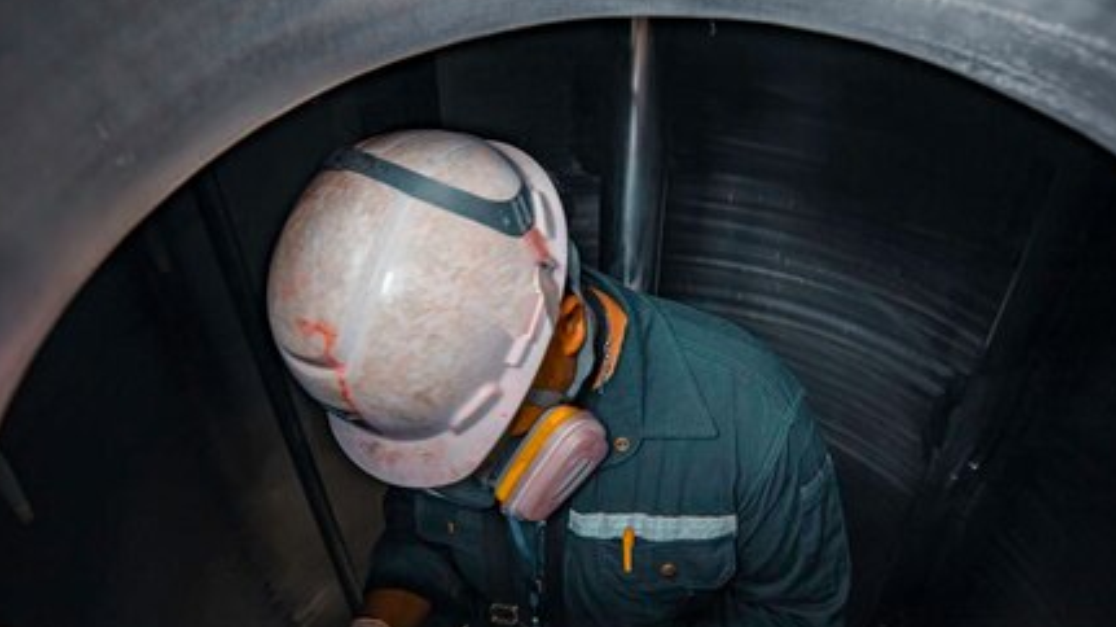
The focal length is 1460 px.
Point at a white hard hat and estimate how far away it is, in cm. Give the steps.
Position in the image: (420, 296)
Edge pixels: (392, 483), (444, 133)
Span in the image = sqrt((444 - 392)^2 + (483 - 133)^2) = 354 px
True span ≈ 25.1 cm
Distance from the camera = focal length * true span / span in the image = 1460 * 25.1 / 354 = 103.5 cm
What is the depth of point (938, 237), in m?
1.375
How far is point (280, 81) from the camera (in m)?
0.959
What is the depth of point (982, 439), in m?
1.433
